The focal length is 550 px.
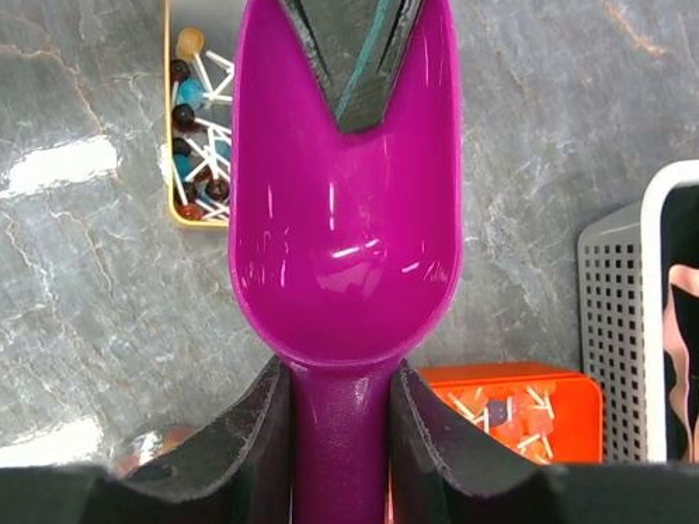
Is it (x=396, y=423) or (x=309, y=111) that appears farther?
(x=309, y=111)

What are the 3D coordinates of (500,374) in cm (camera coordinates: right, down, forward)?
(10.5, 7.8, 37.7)

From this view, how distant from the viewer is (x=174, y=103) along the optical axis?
332 mm

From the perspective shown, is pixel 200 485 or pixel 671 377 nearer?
pixel 200 485

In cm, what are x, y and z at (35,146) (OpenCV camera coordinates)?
(-18.0, -6.6, 31.6)

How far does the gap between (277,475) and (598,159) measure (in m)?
0.444

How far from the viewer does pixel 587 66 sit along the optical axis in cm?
45.5

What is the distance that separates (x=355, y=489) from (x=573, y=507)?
9.7 centimetres

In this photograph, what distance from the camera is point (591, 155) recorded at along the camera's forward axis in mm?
457

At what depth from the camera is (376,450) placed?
0.125m

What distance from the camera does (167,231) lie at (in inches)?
13.38

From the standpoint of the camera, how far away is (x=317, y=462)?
0.400 feet

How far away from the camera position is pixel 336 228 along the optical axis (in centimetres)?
14.7

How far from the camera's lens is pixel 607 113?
0.462m

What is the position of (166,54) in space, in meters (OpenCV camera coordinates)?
(-0.103, -0.116, 0.312)

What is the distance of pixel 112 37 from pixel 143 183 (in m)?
0.087

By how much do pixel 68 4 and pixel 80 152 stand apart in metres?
0.084

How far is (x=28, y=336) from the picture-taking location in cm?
31.2

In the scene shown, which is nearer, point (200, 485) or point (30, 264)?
point (200, 485)

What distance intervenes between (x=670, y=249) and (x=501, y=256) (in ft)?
0.374

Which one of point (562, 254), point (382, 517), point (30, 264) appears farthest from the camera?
point (562, 254)

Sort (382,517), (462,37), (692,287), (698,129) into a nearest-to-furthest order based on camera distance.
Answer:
(382,517) < (692,287) < (462,37) < (698,129)

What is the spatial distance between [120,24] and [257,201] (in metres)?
0.254
